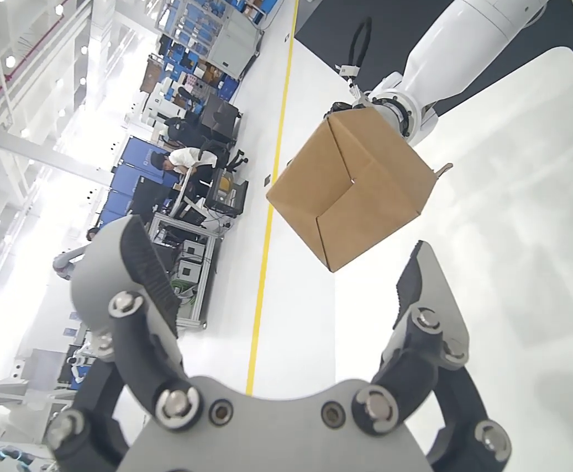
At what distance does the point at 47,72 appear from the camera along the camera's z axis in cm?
680.2

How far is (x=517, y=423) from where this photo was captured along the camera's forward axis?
0.356 m

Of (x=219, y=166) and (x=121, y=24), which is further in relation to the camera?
(x=121, y=24)

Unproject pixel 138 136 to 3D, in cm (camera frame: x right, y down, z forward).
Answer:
(-429.0, -290.7, 733.4)

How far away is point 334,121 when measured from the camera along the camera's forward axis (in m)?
0.165

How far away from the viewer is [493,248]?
45.3 cm

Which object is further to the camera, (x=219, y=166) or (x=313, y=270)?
(x=219, y=166)

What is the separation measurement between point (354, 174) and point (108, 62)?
10.755 metres

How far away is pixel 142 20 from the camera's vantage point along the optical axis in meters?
7.246

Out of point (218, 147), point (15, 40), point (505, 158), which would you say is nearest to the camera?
point (505, 158)

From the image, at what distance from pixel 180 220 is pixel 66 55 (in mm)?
8307

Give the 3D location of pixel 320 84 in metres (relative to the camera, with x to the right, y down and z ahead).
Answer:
(0.350, -1.543, 2.634)

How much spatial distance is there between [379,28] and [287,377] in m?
1.904

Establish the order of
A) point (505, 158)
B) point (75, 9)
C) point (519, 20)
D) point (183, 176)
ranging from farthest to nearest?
1. point (75, 9)
2. point (183, 176)
3. point (505, 158)
4. point (519, 20)

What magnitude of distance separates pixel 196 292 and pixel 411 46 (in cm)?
296.6

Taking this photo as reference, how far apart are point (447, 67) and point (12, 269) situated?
9319 mm

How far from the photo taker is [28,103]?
661.3cm

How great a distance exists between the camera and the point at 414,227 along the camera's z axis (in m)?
0.589

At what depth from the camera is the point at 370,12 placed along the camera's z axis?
2.848 ft

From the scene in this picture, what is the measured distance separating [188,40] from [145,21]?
3378 mm

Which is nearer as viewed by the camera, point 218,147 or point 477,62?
point 477,62

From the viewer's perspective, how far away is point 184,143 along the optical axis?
365.6 centimetres

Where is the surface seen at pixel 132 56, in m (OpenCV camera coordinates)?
(-4.734, -5.536, 7.544)
